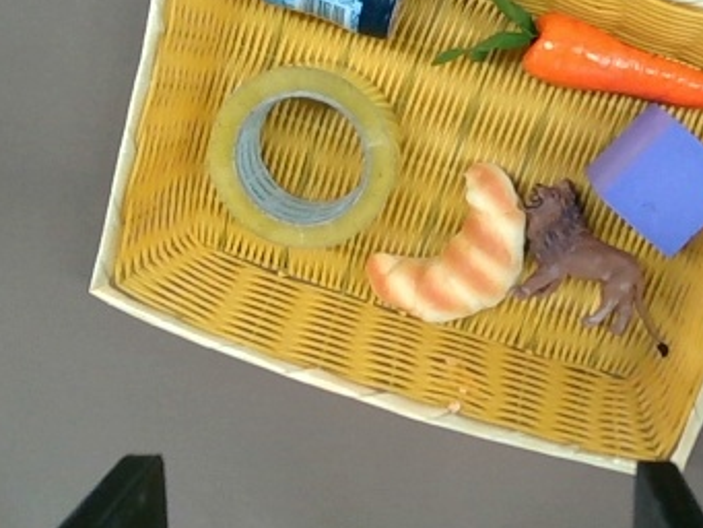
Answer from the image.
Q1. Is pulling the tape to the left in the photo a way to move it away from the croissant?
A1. yes

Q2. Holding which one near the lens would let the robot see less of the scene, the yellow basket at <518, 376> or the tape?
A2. the yellow basket

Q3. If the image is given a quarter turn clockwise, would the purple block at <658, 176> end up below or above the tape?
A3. below

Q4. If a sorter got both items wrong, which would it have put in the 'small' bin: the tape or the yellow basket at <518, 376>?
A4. the yellow basket

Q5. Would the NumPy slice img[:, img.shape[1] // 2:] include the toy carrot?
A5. yes

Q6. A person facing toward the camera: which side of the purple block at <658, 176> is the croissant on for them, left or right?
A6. right

